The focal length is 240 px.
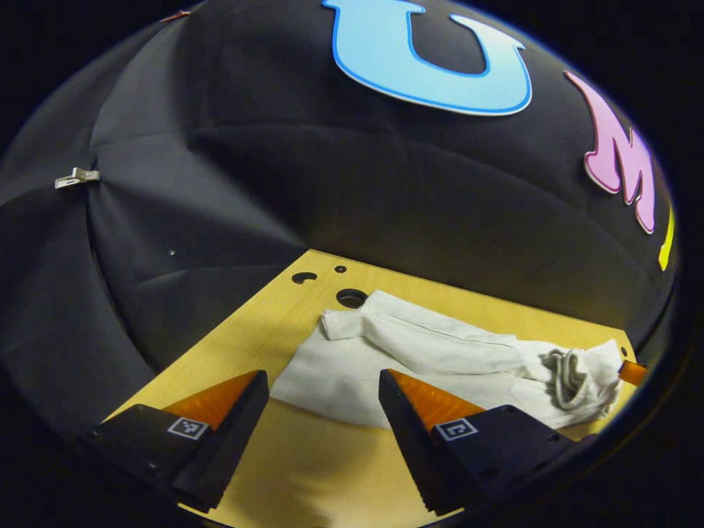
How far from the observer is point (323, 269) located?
41.9 cm

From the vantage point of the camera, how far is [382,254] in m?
0.422

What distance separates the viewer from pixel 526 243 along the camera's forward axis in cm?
30.6

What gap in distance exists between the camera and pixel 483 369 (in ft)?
0.786

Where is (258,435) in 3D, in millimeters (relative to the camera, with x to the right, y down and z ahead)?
(-78, 176, 143)

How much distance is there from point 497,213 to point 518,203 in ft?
0.131

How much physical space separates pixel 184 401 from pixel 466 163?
383 millimetres

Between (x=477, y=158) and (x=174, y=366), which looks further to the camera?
(x=477, y=158)

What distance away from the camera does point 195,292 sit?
0.428 metres

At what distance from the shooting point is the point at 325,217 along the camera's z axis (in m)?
0.395

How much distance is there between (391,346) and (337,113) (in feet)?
1.145

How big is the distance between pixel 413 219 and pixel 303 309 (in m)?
0.226

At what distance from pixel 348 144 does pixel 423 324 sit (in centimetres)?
30.4

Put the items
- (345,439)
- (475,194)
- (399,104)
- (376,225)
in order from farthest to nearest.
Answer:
(376,225) → (475,194) → (399,104) → (345,439)

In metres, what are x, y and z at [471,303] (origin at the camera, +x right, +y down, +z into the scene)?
(0.217, 0.079, 0.378)

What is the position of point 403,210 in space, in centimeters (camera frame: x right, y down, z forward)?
(8.1, -9.2, 34.7)

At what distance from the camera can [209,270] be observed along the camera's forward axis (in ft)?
1.412

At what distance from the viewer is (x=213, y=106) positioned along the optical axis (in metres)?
0.263

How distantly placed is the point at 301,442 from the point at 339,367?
10.4 centimetres

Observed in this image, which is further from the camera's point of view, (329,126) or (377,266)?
(377,266)

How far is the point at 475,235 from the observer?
0.334 metres

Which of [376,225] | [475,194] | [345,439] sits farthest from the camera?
[376,225]

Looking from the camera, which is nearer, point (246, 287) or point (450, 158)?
point (450, 158)
